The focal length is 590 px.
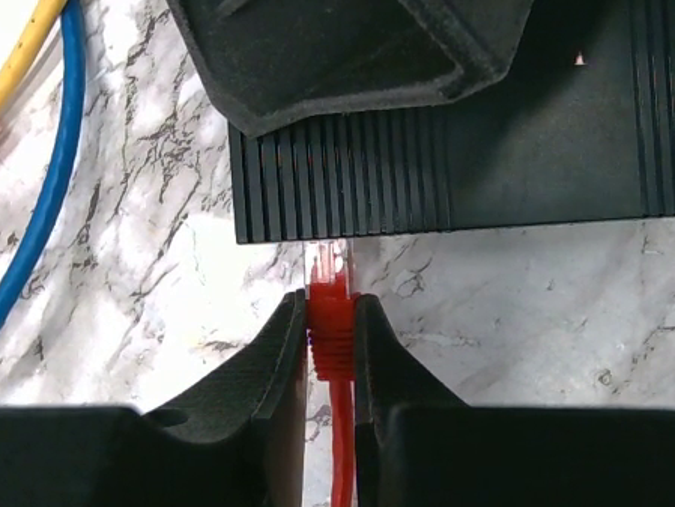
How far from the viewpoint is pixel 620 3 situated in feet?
0.381

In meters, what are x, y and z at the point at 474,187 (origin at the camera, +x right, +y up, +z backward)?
(0.030, 0.015, -0.129)

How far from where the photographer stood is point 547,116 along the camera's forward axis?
0.406 ft

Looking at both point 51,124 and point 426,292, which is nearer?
point 426,292

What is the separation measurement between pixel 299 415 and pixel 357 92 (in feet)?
0.209

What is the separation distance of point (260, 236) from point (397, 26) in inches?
2.86

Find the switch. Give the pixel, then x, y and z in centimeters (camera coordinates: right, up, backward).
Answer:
(629, 91), at (6.0, 3.4, -11.8)

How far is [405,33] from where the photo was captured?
0.079 m

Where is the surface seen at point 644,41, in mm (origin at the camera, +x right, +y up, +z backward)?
(63, 43, -116)

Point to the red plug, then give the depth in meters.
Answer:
[329, 300], 0.142 meters

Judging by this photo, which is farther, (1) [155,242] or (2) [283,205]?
(1) [155,242]

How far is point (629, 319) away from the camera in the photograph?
0.147 meters

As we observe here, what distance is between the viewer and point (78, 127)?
0.170m

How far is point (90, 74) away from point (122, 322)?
0.249 feet

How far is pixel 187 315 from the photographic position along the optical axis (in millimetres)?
179

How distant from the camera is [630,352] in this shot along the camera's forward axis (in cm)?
14.8

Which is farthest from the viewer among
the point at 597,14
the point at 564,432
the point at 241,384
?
the point at 597,14

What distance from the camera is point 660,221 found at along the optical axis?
5.61 inches

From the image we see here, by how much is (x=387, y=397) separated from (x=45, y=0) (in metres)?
0.151
